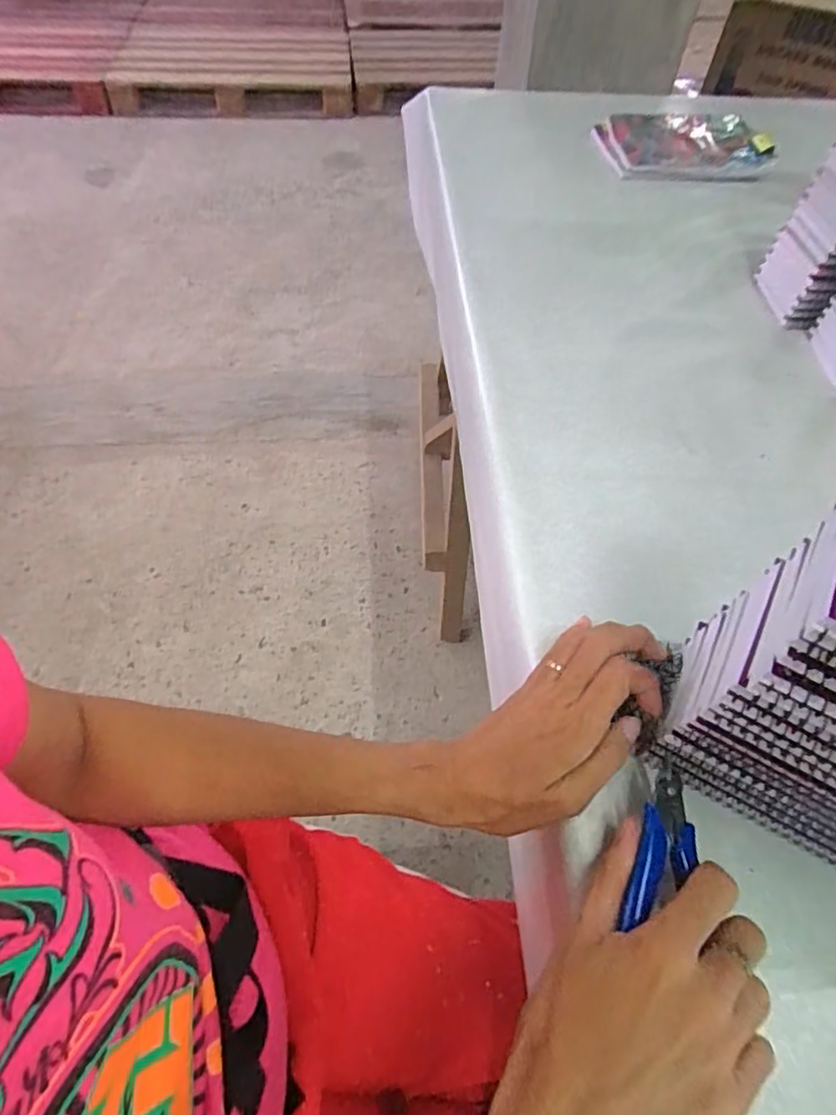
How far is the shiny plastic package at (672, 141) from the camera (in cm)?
79.0
